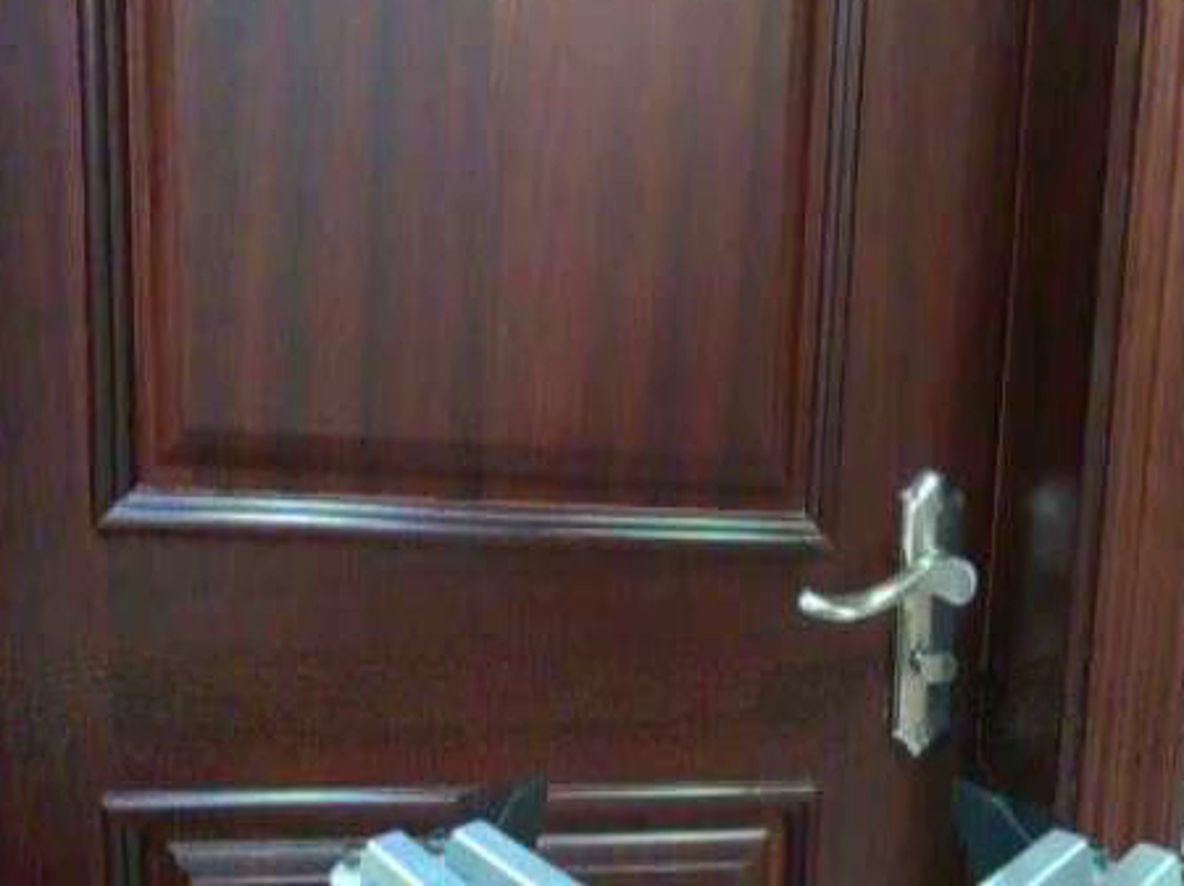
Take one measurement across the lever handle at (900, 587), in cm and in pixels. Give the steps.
Real span ≈ 11.4 cm
Edges: (797, 603), (977, 576)
Span in pixels = √((977 - 797)² + (603 - 576)²) = 182 px
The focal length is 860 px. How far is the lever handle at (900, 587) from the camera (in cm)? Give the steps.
Depth = focal length × real span / span in pixels = 860 × 11.4 / 182 = 53.9 cm
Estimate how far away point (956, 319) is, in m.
0.57
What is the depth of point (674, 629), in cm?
56.0
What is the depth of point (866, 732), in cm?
59.0
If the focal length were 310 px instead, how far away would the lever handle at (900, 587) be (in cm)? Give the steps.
Depth = focal length × real span / span in pixels = 310 × 11.4 / 182 = 19.4 cm
